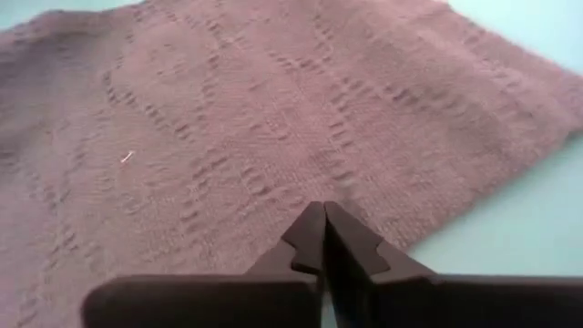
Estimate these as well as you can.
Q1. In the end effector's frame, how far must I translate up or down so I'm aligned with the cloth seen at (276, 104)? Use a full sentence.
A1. The TCP, moving up or down in the gripper's frame to center on the cloth seen at (276, 104), needs to go 29 mm up.

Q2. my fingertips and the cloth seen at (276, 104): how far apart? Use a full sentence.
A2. The cloth seen at (276, 104) lies roughly 82 mm from the fingertips.

